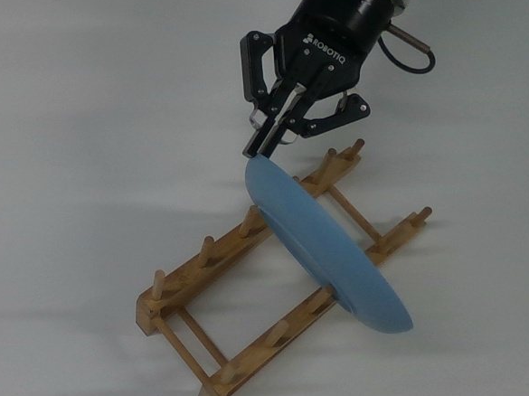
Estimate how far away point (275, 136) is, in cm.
69.3
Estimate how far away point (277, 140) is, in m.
0.690
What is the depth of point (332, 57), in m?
0.704
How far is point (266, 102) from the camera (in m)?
0.697
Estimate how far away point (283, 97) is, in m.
0.694
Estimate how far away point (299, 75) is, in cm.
69.3
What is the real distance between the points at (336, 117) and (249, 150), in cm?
8.3
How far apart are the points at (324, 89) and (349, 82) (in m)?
0.027
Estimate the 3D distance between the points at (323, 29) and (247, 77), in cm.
7.7
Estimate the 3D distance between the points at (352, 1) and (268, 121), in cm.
12.4
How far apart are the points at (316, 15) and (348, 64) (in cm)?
5.4
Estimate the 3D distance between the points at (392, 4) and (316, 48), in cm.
8.5
